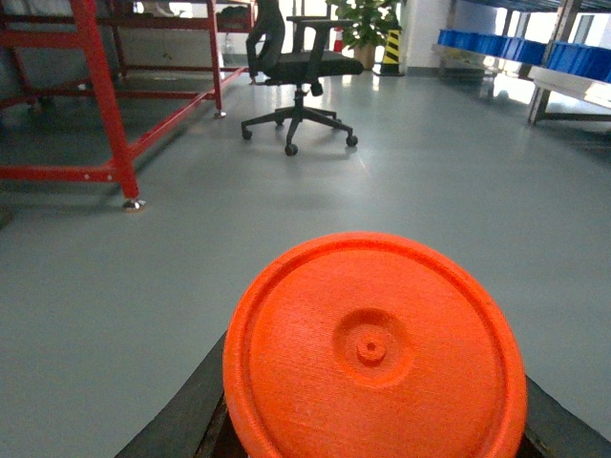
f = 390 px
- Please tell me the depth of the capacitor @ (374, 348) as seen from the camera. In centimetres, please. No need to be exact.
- Around 6 cm
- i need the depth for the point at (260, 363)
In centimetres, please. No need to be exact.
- Around 6 cm
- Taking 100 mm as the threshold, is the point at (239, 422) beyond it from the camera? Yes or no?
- No
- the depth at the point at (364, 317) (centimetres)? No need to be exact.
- Around 7 cm
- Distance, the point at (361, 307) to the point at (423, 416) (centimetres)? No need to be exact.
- Around 2 cm
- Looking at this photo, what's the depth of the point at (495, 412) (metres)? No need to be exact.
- Around 0.06 m
